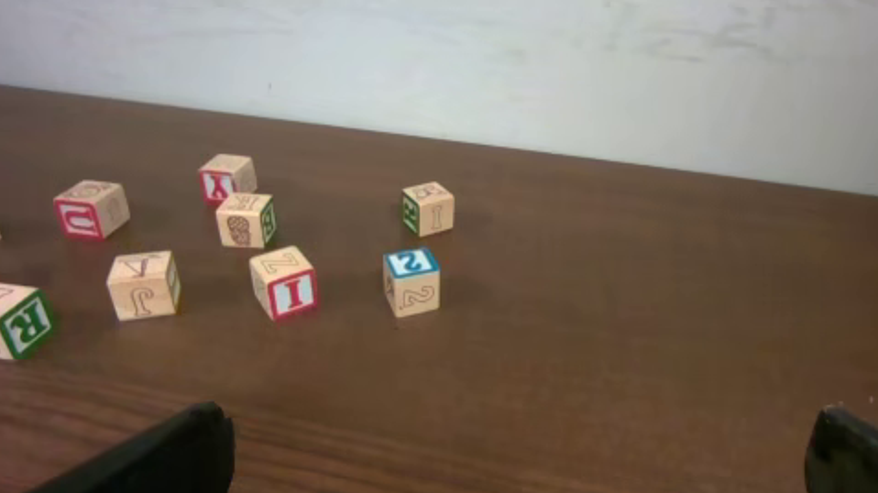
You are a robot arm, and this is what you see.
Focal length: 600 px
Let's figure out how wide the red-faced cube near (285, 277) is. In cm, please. Approx. 3.5 cm.
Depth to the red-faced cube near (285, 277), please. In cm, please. Approx. 36.2 cm.
